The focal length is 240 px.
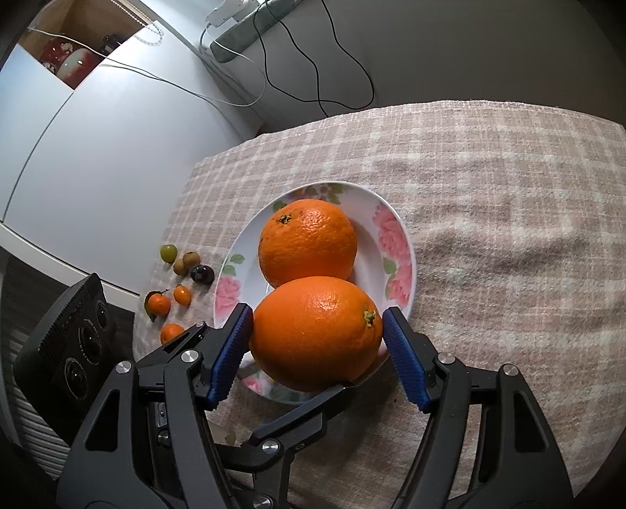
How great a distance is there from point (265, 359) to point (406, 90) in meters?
0.605

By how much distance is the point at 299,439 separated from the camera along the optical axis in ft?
0.260

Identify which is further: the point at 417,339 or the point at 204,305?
the point at 204,305

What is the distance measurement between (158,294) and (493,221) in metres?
0.430

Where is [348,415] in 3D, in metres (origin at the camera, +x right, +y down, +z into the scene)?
(0.025, 0.122, 0.142)

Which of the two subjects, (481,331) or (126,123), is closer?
(481,331)

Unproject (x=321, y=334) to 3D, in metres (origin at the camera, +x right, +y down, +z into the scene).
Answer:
(0.003, 0.036, 0.096)

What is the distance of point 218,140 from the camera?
0.593m

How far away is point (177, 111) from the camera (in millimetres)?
470

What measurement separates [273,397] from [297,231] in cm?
11.6

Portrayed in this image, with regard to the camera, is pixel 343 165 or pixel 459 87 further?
pixel 459 87

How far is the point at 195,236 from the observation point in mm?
362

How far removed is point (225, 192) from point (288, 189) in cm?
14.1

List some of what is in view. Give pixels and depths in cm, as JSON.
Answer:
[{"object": "white plate", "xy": [395, 235], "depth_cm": 15.4}, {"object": "bench", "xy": [489, 188], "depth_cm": 15.5}, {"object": "pink-and-cream checked cloth", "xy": [509, 243], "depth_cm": 13.2}]

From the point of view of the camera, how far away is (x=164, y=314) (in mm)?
314

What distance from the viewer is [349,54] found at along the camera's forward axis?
40.3cm

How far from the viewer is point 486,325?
12.2 centimetres

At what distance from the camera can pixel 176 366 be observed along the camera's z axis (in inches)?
2.51
